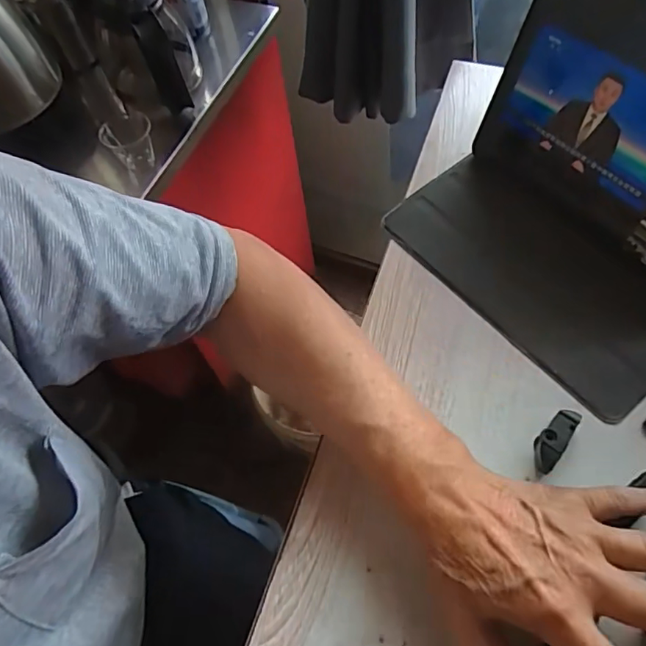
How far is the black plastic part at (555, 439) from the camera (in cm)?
36.4
